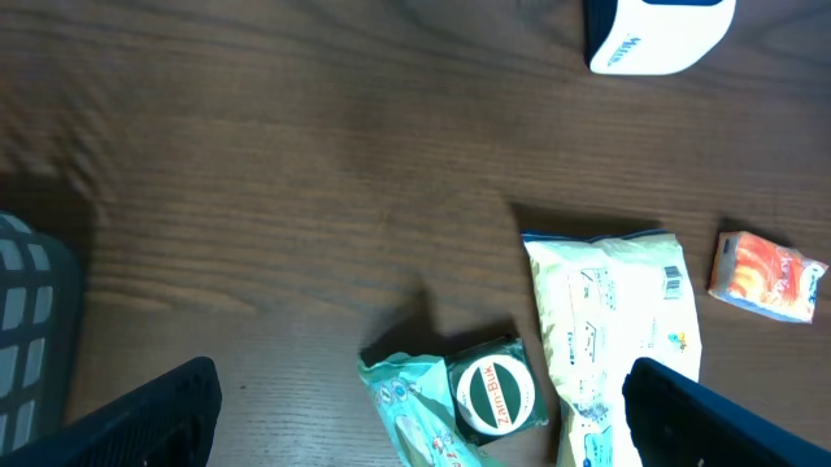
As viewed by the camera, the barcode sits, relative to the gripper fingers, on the right.
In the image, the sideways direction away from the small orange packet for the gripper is left.
